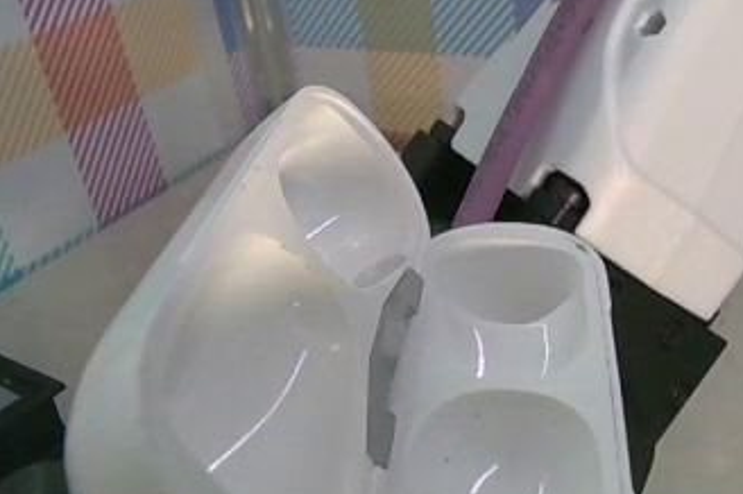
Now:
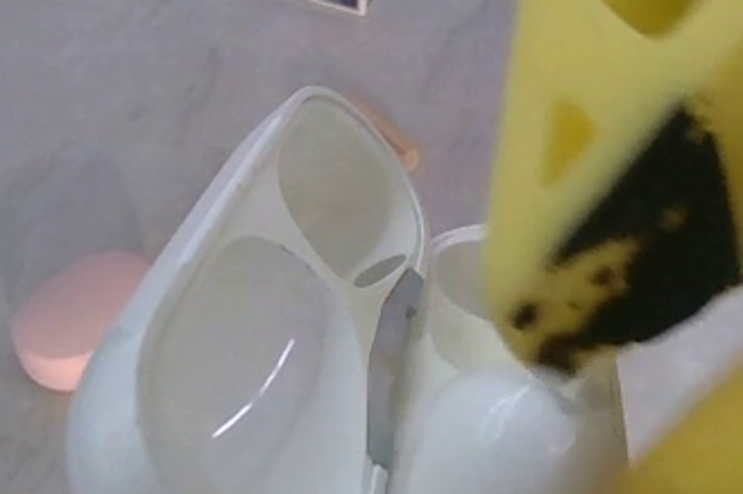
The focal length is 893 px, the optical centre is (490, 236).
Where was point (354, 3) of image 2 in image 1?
hidden
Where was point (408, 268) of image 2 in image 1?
moved
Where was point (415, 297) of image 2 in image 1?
moved
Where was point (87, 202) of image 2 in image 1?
hidden
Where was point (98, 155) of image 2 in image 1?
hidden
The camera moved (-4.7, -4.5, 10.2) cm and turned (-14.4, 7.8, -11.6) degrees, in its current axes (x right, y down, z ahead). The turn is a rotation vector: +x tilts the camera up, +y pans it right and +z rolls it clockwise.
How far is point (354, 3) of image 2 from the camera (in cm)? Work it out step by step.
Same point in image 1: hidden, so can't triangulate
Estimated depth: about 56.2 cm
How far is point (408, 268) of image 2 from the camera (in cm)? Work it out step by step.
Same point in image 1: it moved, so can't triangulate
Estimated depth: about 9.1 cm
